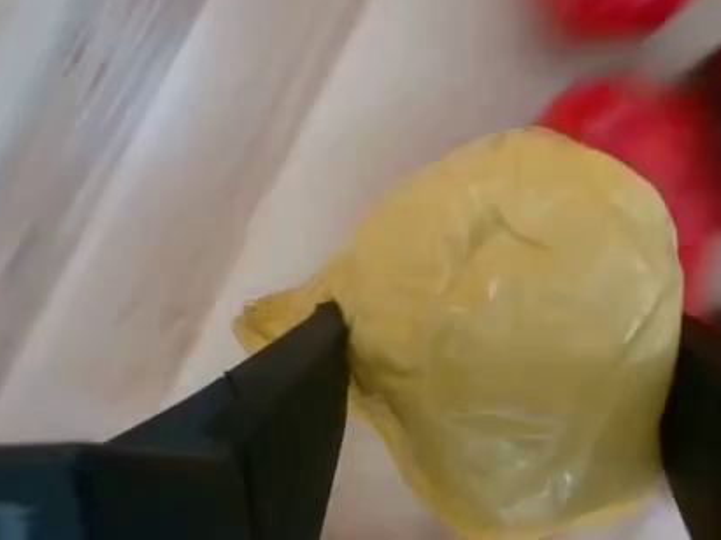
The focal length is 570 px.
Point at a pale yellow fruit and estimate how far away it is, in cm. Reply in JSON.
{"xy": [513, 321], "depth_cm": 8.4}
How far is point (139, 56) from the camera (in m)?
0.17
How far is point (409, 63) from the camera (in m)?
0.19
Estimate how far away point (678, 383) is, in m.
0.09
